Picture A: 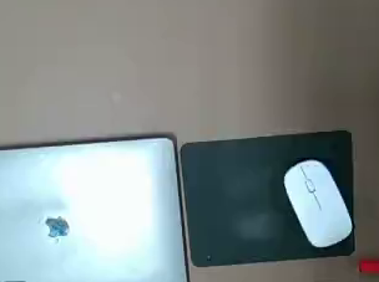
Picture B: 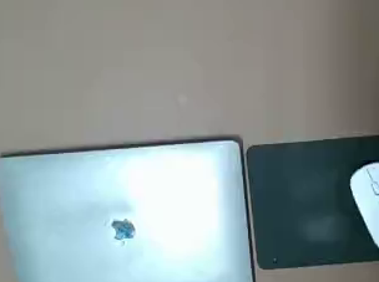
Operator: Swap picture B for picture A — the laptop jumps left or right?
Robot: Left.
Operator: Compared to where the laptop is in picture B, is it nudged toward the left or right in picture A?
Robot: Left.
